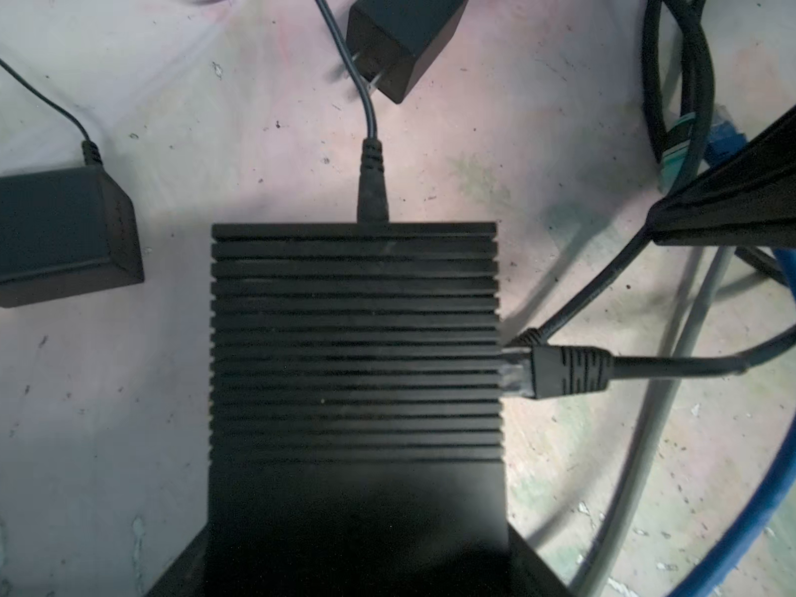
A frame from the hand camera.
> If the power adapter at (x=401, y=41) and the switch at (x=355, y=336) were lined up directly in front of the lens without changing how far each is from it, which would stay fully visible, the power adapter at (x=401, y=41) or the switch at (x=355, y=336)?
the switch
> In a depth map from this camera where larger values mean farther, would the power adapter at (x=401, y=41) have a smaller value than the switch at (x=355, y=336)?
no
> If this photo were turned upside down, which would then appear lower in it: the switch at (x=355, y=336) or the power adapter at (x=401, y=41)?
the power adapter
